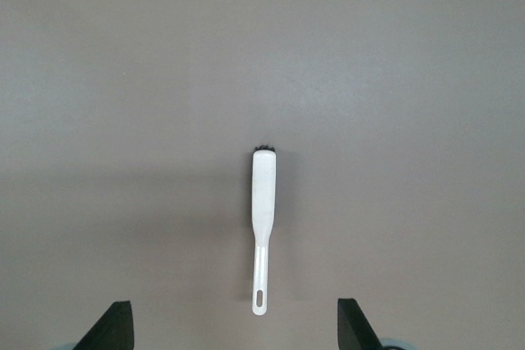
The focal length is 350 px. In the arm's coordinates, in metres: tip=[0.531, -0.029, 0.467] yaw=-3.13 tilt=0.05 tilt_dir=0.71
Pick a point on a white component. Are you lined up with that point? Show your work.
White component: at (262, 158)
Going straight down, the gripper lands at: (258, 177)
Gap right in the picture ~ 0.008 m
Gap up in the picture ~ 0.031 m
Picture right, in the arm's axes = (cos(yaw), sin(yaw)) = (cos(-3.13), sin(-3.13)) = (-1.000, -0.012)
Picture up, in the arm's axes = (-sin(yaw), cos(yaw)) = (0.012, -1.000)
Move = gap right * picture right + gap up * picture up = 0.008 * (-1.000, -0.012) + 0.031 * (0.012, -1.000) = (-0.008, -0.031) m
New position = tip + move = (0.531, -0.029) + (-0.008, -0.031) = (0.523, -0.060) m
Distance to move = sqrt((-0.008)**2 + (-0.031)**2) = 0.032 m
Lined up (within 0.02 m)? 0.032 >= 0.02, so no
